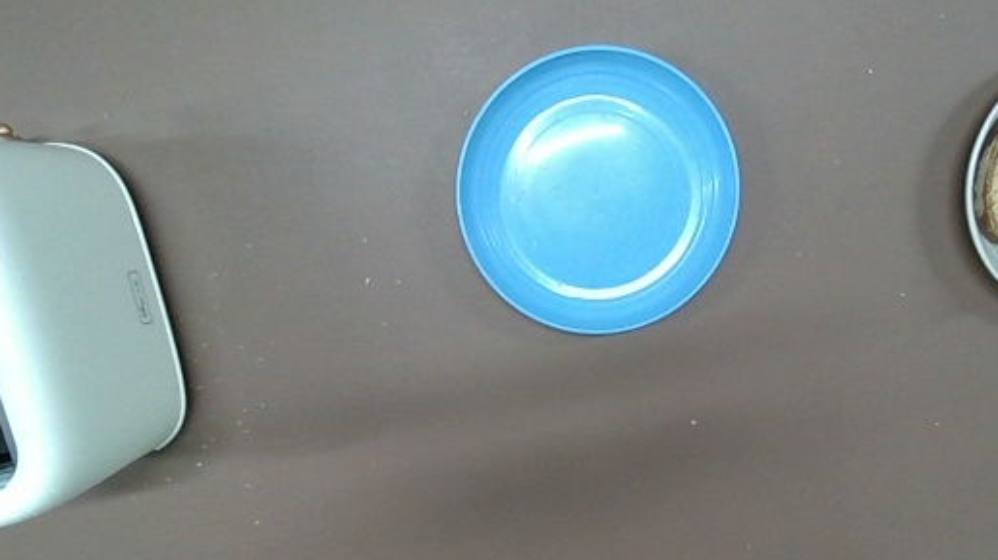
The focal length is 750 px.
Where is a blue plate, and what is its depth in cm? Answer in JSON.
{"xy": [599, 194], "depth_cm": 54.0}
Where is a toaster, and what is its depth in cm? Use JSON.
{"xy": [49, 367], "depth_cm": 41.6}
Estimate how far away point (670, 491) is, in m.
0.59
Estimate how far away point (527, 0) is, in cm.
52.4
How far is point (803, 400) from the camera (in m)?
0.58
